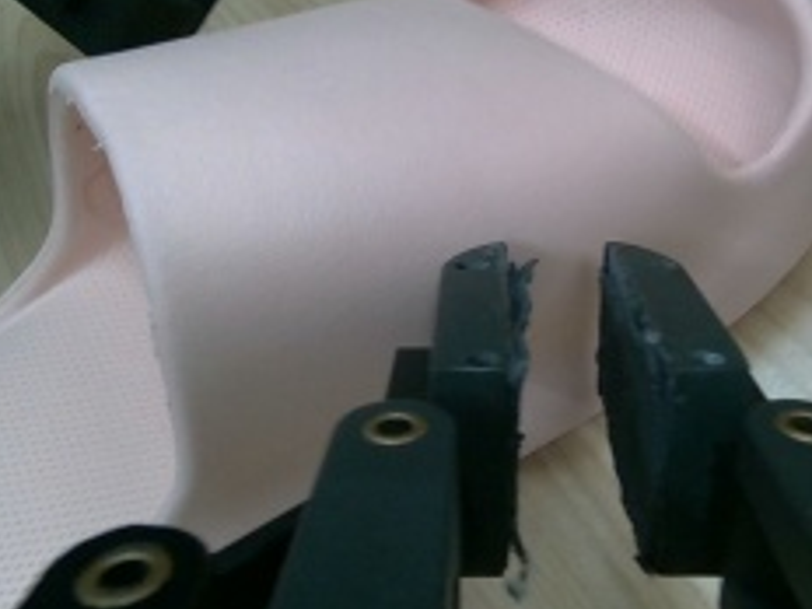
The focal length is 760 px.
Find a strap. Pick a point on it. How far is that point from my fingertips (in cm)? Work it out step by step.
Where the fingertips would meet: at (555, 313), depth ≈ 11.2 cm
Strap: at (334, 183), depth ≈ 9.9 cm
Ahead = object depth − fingertip depth = 9.9 − 11.2 = -1.3 cm
Right of the fingertips ≈ -3.0 cm
Down from the fingertips ≈ -1.8 cm
Total distance = √(ahead² + right² + down²) = √((-1.3)² + (-3.0)² + (-1.8)²) = 3.7 cm
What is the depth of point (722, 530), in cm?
7.7
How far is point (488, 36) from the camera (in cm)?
11.2
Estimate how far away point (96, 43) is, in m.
0.154
